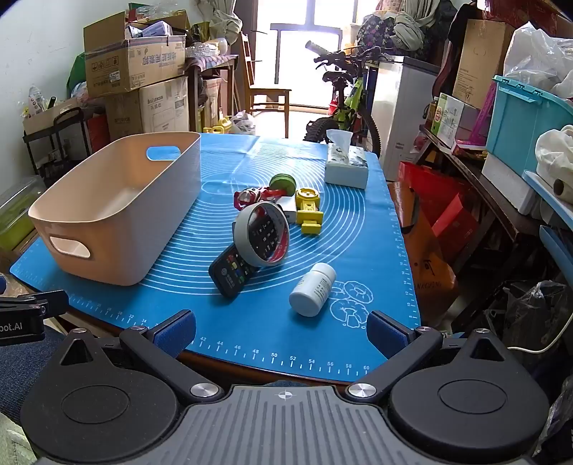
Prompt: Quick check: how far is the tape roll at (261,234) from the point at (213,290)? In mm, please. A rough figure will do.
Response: 94

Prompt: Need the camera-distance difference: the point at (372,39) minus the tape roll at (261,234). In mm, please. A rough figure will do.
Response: 1190

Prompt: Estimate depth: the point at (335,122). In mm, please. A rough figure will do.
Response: 946

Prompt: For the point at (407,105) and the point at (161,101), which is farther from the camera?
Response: point at (407,105)

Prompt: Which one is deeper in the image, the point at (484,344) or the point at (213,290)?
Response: point at (213,290)

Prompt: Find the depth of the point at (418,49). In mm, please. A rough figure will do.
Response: 1402

